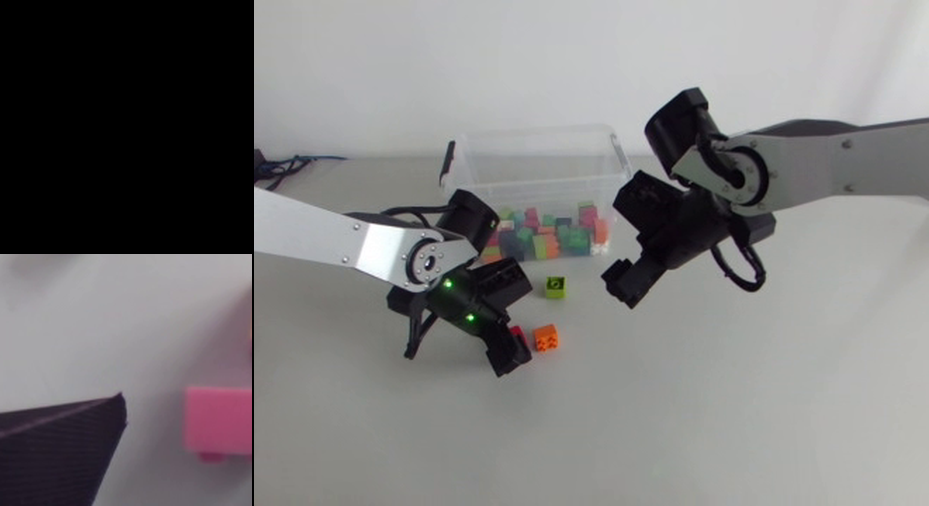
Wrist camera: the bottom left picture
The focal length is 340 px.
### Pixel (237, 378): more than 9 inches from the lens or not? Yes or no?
No

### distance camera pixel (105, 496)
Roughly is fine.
From where the picture was taken, pixel (105, 496) is about 5 inches away.

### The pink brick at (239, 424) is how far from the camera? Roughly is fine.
From where the picture was taken, the pink brick at (239, 424) is about 4 inches away.

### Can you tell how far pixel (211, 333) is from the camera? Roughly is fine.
Looking through the camera, pixel (211, 333) is about 5 inches away.

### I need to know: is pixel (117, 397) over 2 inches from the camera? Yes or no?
Yes

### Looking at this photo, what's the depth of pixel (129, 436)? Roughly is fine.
Along the camera's viewing axis, pixel (129, 436) is 5 inches out.

